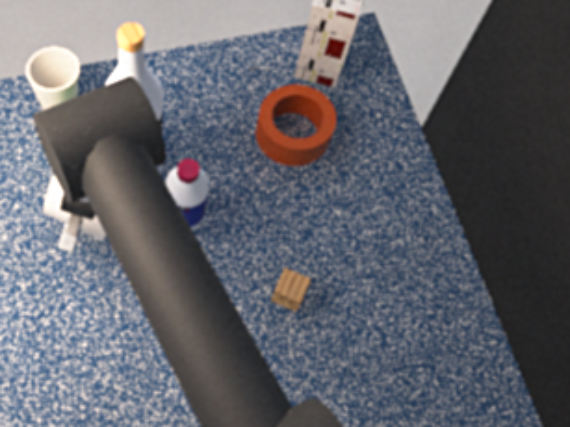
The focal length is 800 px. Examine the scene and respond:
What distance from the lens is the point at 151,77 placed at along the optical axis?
995 mm

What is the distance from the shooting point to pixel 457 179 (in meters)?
1.697

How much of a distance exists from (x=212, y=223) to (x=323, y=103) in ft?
0.805

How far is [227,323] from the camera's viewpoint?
65.8 centimetres

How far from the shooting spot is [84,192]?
77.1cm

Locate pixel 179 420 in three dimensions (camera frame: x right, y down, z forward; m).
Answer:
(-0.137, 0.271, 1.024)

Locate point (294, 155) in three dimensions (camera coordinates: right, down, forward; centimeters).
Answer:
(1.0, -8.5, 119.3)

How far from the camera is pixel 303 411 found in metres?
0.620

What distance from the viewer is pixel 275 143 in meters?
1.183

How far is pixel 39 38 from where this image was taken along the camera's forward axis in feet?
7.294

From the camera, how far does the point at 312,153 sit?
1200 millimetres

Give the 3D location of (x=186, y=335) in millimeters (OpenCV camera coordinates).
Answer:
(-81, 100, 650)

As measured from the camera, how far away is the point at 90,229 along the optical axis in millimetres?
1035
